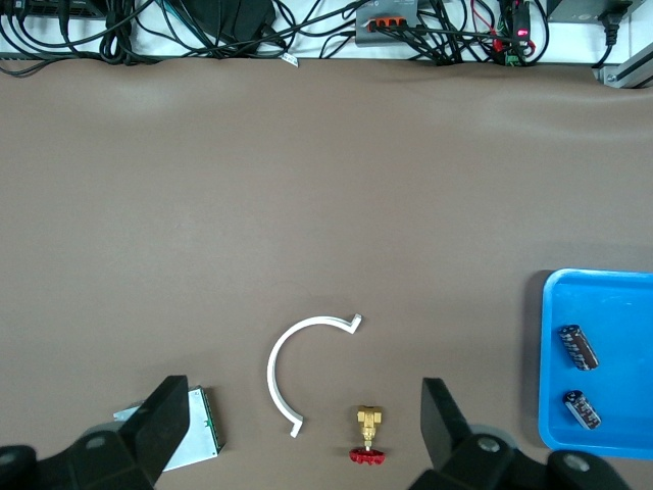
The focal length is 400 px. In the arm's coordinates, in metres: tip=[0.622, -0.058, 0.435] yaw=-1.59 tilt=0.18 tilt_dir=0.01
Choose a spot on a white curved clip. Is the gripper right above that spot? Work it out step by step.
White curved clip: pixel (318, 321)
Where the gripper would land: (325, 319)
Offset right in the image ~ -0.010 m
Offset up in the image ~ -0.001 m
Image right, in the arm's axes = (cos(yaw), sin(yaw)) = (cos(-1.59), sin(-1.59)) = (-0.019, -1.000)
Image up, in the arm's axes = (-sin(yaw), cos(yaw)) = (1.000, -0.019)
Move = offset right * image right + offset up * image up = -0.010 * (-0.019, -1.000) + (-0.001) * (1.000, -0.019) = (-0.001, 0.010) m
Target = tip + move = (0.622, -0.058) + (-0.001, 0.010) = (0.621, -0.048) m
Distance to move = sqrt((-0.001)**2 + 0.010**2) = 0.010 m
Lined up (within 0.02 m)? 0.010 < 0.02, so yes
